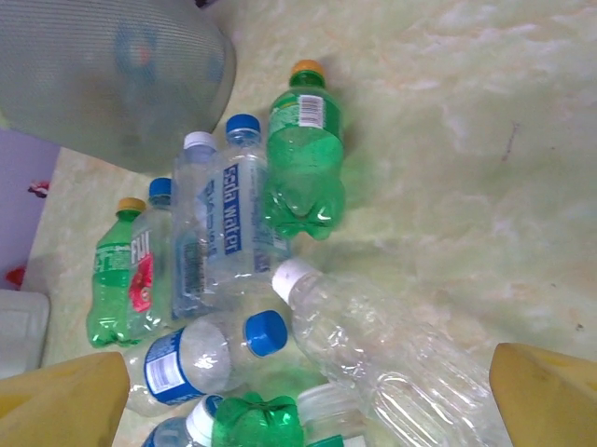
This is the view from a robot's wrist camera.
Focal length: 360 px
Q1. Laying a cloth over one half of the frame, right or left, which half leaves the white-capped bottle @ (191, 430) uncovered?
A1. right

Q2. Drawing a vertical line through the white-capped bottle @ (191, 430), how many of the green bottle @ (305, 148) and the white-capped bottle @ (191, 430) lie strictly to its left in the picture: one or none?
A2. none

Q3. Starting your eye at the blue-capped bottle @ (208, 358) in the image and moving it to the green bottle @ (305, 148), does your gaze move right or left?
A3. right

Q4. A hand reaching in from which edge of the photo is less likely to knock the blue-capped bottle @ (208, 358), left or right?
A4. right

